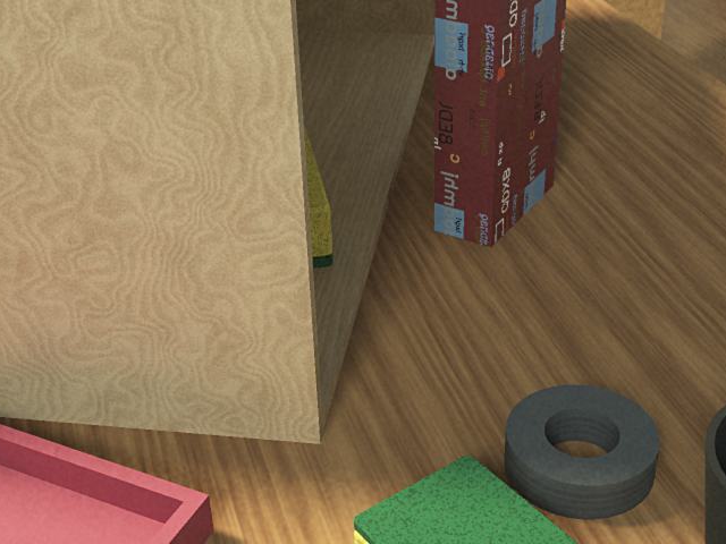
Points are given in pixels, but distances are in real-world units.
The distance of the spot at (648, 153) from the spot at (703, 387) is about 0.24 meters.
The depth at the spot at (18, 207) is 0.47 meters.
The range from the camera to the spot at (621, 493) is 0.46 meters.
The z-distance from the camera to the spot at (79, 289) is 0.49 meters.
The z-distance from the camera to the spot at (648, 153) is 0.74 meters.
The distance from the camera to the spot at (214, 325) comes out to 0.48 meters.
